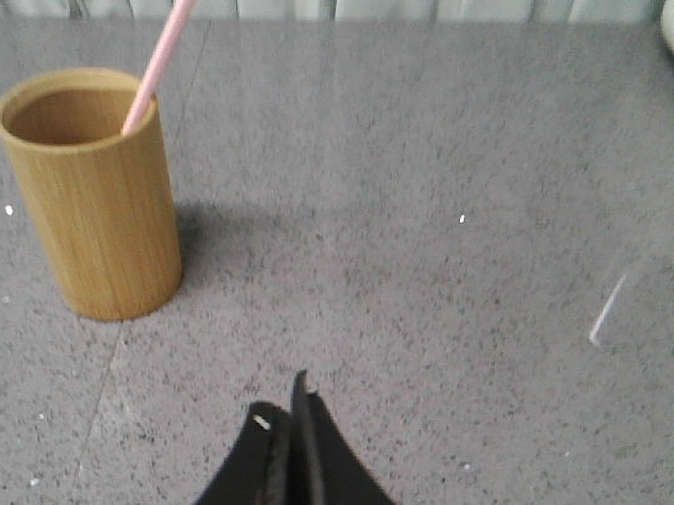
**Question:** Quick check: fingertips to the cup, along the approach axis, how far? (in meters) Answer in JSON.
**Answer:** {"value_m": 0.203}

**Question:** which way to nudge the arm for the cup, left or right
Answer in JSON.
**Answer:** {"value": "left"}

